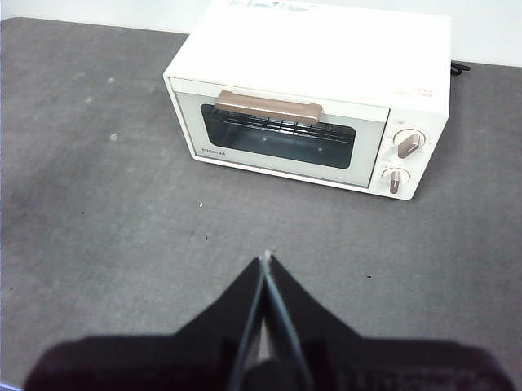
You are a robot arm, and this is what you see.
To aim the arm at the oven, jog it 6 centimeters right and 1 centimeter up.
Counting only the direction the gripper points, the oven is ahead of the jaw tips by 35 centimeters.
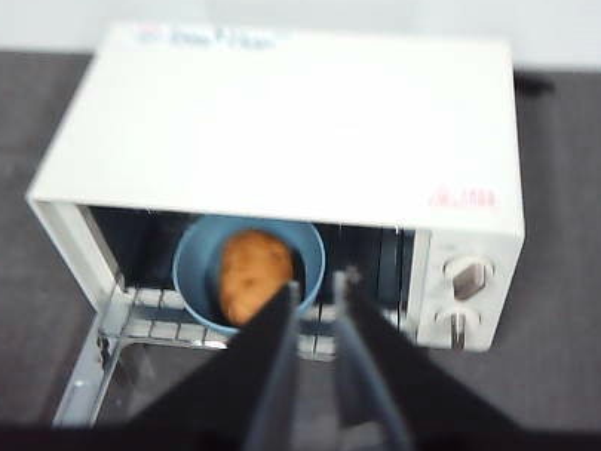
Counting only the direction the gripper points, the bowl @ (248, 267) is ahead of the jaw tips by 33 centimeters.
